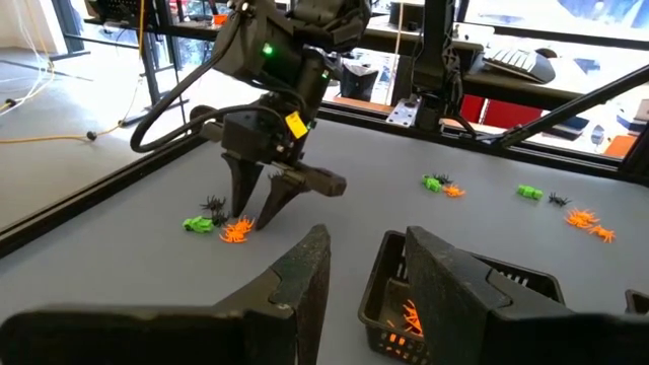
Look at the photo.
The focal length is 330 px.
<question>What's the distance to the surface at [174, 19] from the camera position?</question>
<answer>approximately 204.4 cm</answer>
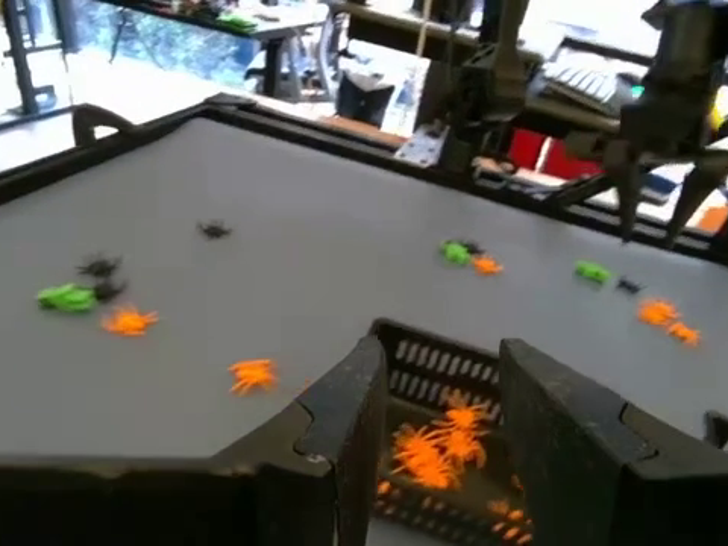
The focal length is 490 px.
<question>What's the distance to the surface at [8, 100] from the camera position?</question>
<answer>approximately 267.8 cm</answer>
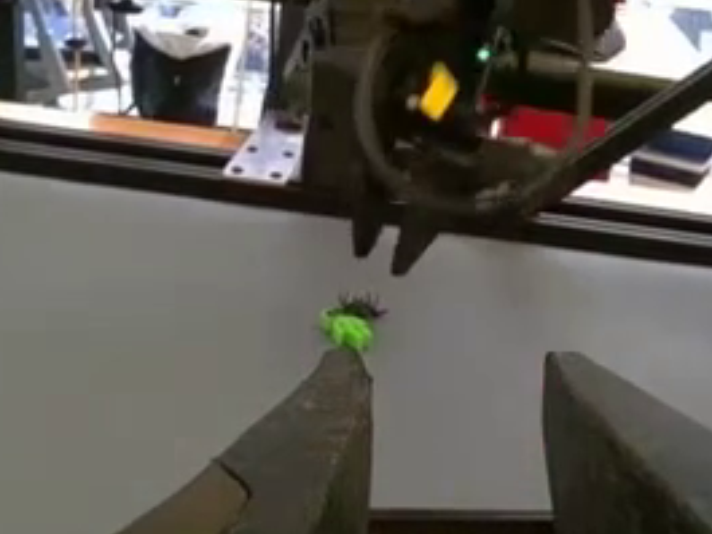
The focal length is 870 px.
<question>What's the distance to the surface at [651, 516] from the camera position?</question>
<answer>approximately 7.1 cm</answer>
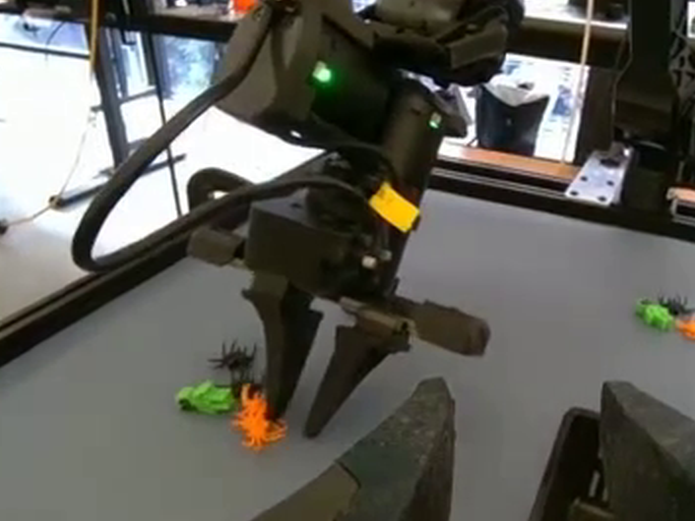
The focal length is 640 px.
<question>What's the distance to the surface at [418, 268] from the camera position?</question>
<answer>approximately 56.4 cm</answer>
